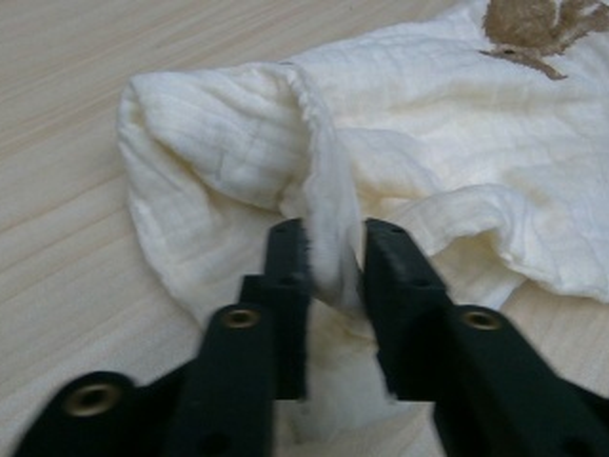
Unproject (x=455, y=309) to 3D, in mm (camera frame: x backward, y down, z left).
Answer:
(-72, 14, -26)

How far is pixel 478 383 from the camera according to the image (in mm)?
57

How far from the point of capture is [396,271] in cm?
8.0

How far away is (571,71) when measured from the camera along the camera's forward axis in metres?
0.183

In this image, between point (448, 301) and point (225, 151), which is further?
point (225, 151)

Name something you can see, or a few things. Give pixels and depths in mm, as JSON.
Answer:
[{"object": "crinkled cream muslin cloth", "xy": [429, 124], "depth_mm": 170}]

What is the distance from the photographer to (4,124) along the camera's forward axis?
16.6 cm

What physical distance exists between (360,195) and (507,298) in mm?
58

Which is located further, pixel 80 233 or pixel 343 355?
pixel 80 233

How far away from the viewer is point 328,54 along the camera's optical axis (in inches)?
6.49

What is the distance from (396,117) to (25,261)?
147 mm

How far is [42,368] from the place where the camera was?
122mm

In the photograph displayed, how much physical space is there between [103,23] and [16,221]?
11.5 centimetres

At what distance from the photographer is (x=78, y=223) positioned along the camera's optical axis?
0.480 feet

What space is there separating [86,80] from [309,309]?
16.2 cm

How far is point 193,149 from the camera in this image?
4.98 inches

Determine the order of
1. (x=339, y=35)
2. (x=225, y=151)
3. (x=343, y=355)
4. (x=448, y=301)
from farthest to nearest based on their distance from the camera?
(x=339, y=35) > (x=225, y=151) > (x=343, y=355) > (x=448, y=301)

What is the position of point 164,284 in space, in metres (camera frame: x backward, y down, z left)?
(-0.128, 0.017, 0.044)
